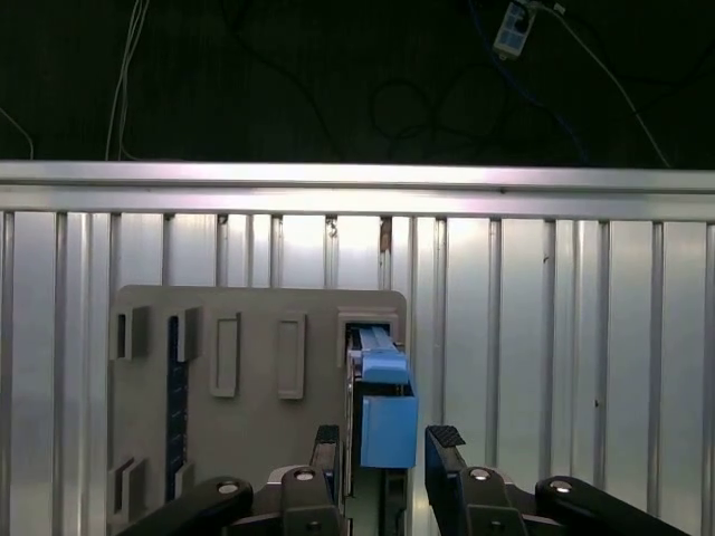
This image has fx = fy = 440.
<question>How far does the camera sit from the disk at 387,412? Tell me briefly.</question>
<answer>6.5 inches, roughly.</answer>
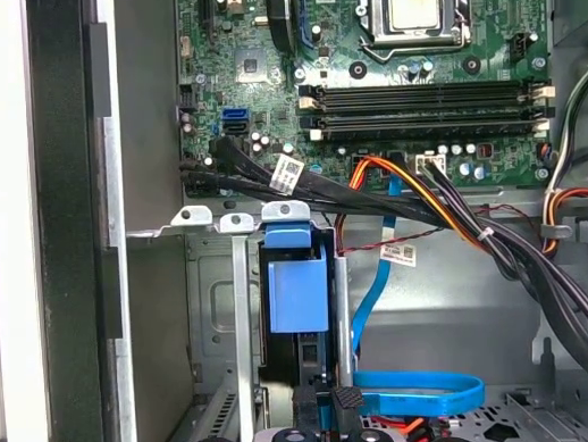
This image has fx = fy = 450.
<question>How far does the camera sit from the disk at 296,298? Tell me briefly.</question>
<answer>6.4 inches, roughly.</answer>
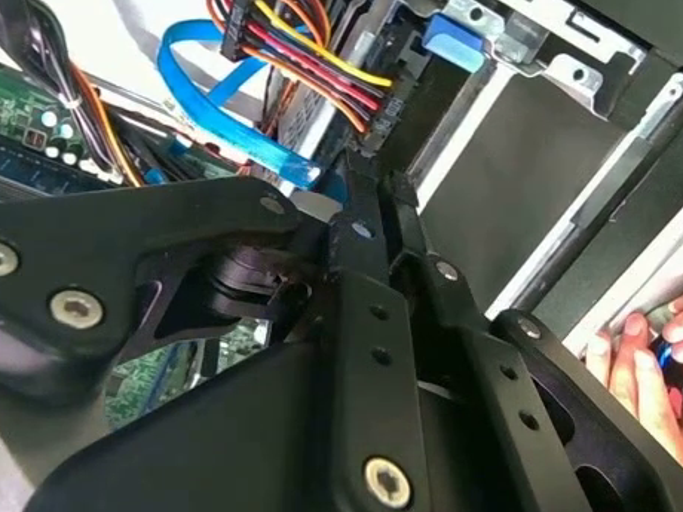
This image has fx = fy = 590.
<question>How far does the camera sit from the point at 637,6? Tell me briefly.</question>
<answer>5.6 inches, roughly.</answer>
